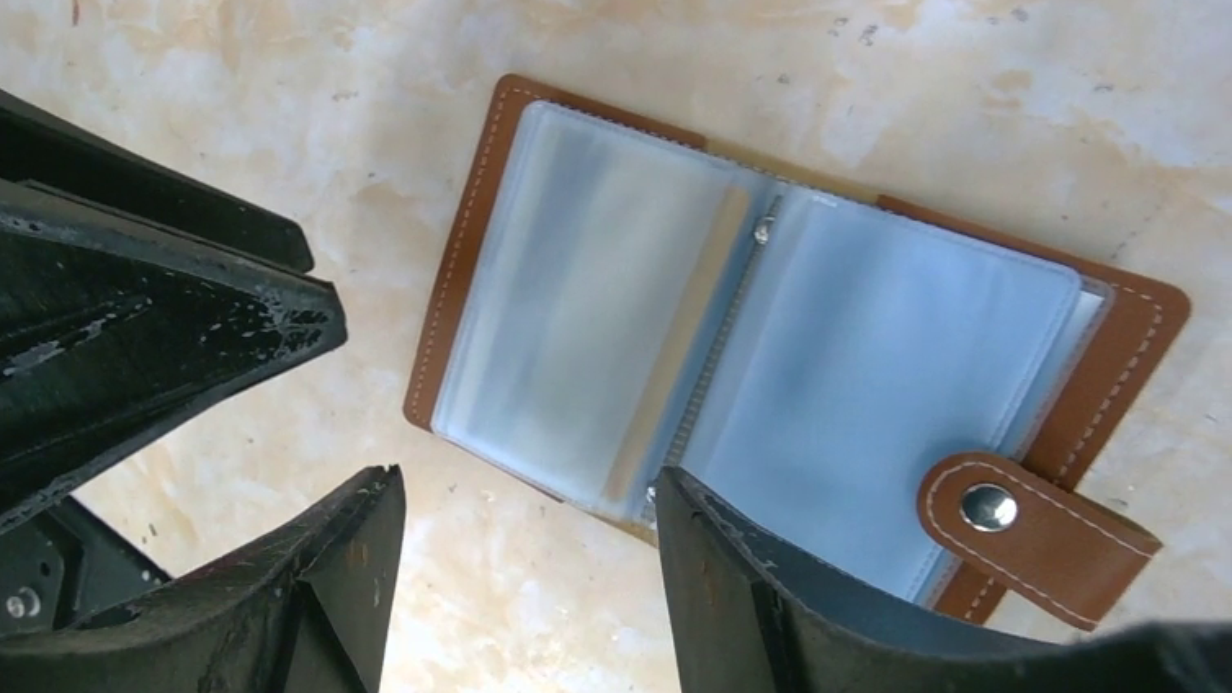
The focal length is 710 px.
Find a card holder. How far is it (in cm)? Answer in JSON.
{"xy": [718, 321], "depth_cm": 16.9}
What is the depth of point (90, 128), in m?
0.256
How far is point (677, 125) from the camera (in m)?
0.175
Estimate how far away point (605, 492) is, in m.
0.190
